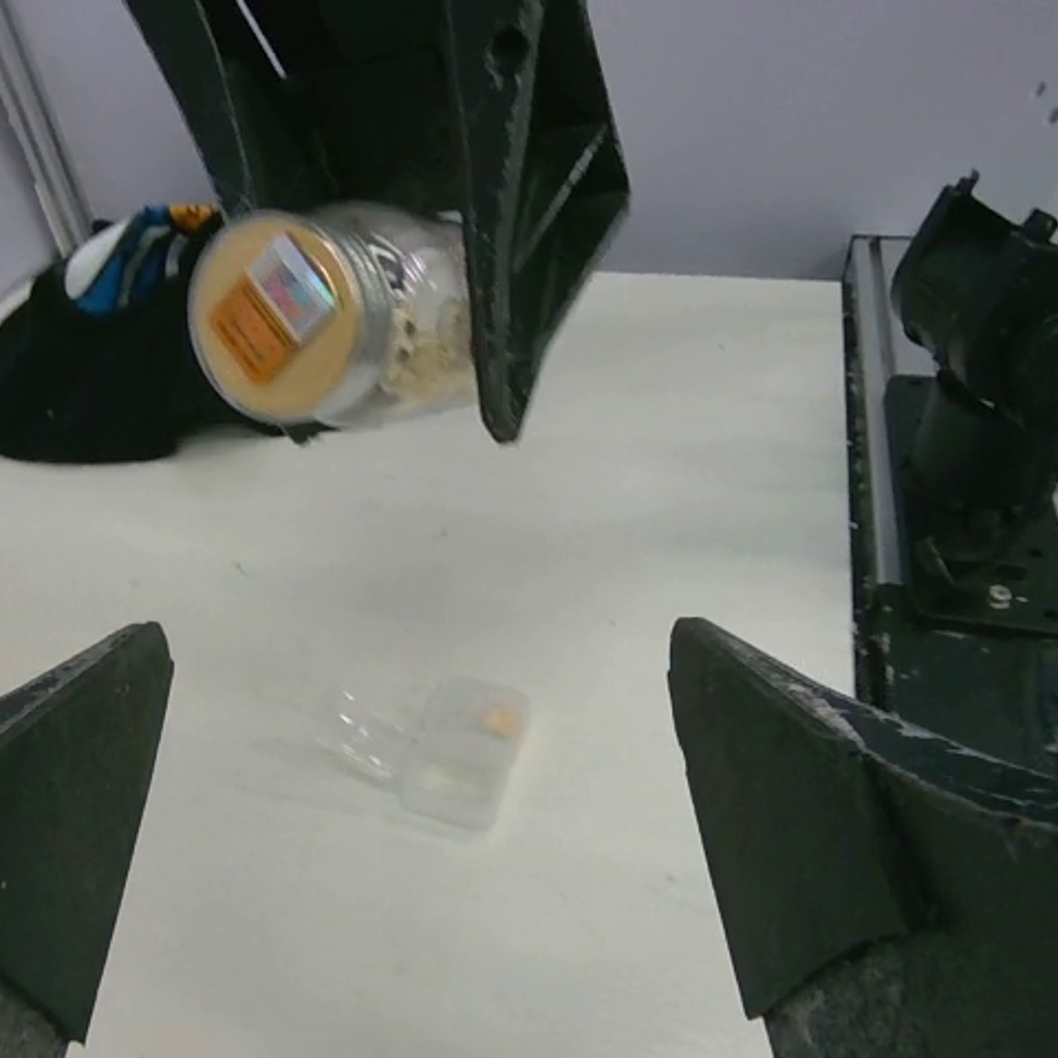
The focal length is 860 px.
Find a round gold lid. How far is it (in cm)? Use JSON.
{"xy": [276, 318], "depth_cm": 16.2}
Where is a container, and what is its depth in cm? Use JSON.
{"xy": [331, 314], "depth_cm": 15.9}
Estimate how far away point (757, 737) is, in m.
0.109
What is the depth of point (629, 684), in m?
0.382
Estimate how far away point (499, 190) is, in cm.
17.9
